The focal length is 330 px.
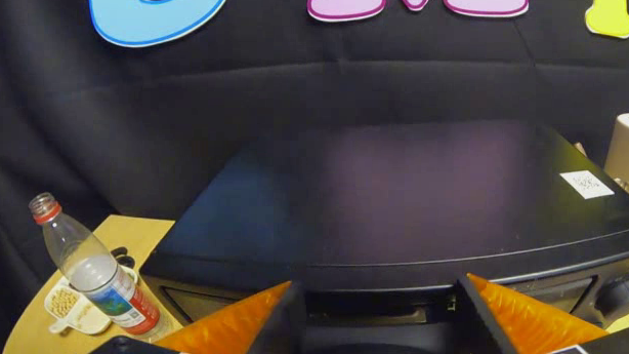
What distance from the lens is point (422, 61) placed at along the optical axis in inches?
18.12

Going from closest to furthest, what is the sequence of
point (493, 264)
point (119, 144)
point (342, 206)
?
point (493, 264) → point (342, 206) → point (119, 144)

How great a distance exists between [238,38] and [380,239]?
44.1 cm

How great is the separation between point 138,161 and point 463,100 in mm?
619

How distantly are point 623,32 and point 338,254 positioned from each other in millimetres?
726

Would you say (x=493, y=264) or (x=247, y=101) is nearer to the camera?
(x=493, y=264)

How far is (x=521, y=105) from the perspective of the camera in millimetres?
481

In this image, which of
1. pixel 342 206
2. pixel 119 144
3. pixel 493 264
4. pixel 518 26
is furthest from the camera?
pixel 119 144

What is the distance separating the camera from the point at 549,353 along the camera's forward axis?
6.4 cm

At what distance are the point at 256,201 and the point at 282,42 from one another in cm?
35.0

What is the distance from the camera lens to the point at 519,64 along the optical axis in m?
0.44

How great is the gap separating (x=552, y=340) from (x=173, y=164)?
24.58 inches

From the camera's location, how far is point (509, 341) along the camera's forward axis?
0.08m

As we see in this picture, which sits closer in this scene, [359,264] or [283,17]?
[359,264]

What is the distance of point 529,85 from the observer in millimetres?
460

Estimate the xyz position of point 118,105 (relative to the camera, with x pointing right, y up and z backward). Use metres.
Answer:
(-0.388, 0.137, -0.539)

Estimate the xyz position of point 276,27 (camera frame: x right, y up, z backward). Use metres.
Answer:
(-0.069, 0.258, -0.458)

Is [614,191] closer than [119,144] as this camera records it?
Yes

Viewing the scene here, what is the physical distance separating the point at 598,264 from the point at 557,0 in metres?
0.56

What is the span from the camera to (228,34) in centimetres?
46.8

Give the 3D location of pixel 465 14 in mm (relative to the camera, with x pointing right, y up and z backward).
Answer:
(227, 288, -415)

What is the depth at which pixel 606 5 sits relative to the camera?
0.35m

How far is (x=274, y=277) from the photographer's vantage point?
15.9 centimetres
